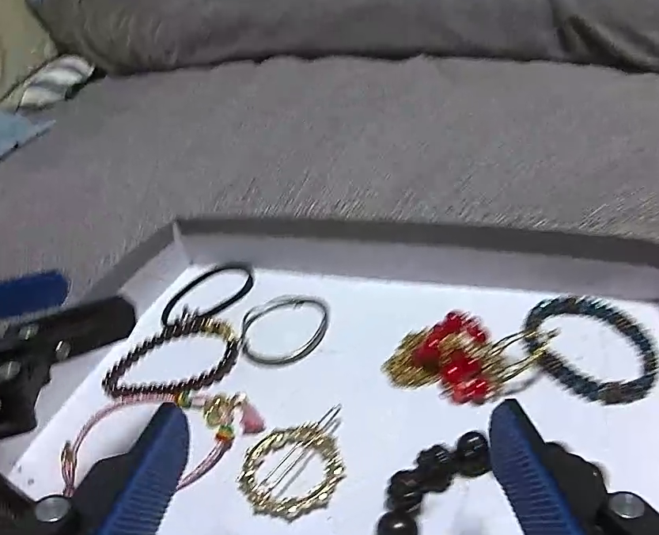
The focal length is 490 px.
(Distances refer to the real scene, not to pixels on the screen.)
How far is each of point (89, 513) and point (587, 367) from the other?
0.621 feet

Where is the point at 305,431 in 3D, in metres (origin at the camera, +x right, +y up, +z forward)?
(-0.010, -0.067, 0.191)

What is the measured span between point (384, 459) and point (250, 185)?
27.1 cm

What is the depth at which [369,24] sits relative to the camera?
657 mm

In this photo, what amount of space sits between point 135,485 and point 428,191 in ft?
0.946

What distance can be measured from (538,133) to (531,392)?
0.282 metres

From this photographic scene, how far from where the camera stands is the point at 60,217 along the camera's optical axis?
42.0 cm

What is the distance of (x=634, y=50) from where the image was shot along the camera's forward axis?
1.620 ft

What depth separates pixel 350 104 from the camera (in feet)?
1.688

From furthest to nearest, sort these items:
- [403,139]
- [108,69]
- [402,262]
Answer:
1. [108,69]
2. [403,139]
3. [402,262]

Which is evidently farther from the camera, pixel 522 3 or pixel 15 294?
pixel 522 3

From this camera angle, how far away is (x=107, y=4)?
91.6 cm

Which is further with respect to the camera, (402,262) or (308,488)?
(402,262)

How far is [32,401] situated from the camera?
0.119 m

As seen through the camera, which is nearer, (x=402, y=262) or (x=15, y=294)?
(x=15, y=294)

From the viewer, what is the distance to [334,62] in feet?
2.181

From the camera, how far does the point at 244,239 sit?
0.946 feet

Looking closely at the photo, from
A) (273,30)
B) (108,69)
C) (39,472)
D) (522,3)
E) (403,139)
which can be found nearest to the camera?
(39,472)

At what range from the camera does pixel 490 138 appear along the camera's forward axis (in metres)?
0.390

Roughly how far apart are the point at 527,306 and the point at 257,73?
591 mm

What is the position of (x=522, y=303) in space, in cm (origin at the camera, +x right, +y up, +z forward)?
(9.4, -1.7, 22.4)

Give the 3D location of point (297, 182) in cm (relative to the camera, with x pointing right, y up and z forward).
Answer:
(-2.5, 6.7, 37.9)

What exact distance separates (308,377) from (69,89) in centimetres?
97.7
